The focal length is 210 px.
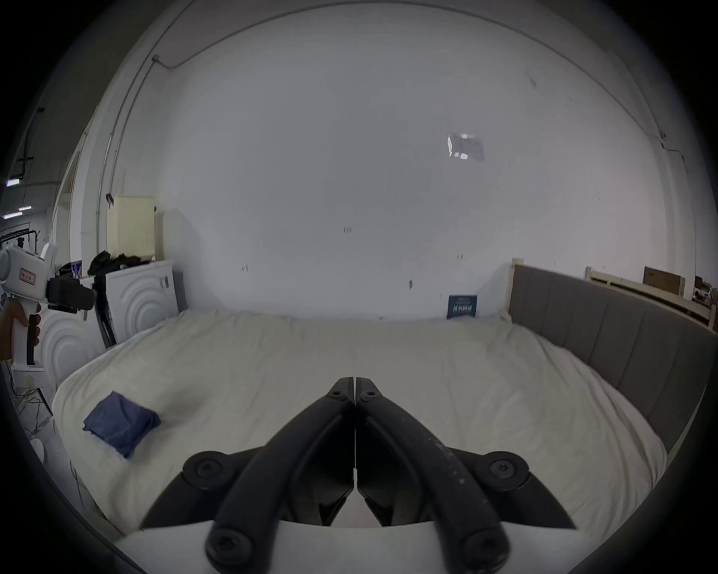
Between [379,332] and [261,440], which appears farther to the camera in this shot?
[379,332]

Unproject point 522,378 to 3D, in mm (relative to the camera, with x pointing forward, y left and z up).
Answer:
(480, -497, -276)

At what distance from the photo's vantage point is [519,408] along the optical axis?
0.378m

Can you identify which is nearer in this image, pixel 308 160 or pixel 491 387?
pixel 491 387

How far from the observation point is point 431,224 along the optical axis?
1.049 metres

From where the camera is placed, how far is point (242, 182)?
3.553ft

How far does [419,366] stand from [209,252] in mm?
1421

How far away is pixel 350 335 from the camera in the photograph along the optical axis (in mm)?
898

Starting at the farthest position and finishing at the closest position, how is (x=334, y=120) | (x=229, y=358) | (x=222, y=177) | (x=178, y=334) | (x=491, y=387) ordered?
1. (x=222, y=177)
2. (x=334, y=120)
3. (x=178, y=334)
4. (x=229, y=358)
5. (x=491, y=387)

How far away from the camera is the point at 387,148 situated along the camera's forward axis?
98.1 cm

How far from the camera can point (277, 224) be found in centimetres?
112.1

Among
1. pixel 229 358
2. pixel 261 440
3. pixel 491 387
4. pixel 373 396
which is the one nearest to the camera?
pixel 373 396

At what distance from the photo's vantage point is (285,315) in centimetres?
111.7

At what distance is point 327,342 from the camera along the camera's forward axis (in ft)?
2.705

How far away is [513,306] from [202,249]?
195.8cm

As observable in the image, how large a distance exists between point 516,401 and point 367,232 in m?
0.978

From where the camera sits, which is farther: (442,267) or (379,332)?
(442,267)

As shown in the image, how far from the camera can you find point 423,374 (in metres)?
0.593

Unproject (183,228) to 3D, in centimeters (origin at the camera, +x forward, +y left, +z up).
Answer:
(118.2, 129.6, 43.5)

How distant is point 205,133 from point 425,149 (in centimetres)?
154.2

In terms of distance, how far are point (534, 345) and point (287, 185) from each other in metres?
1.428

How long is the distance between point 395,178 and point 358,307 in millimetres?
734

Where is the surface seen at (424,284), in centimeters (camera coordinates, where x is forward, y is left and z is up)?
(111.7, -35.3, 1.5)
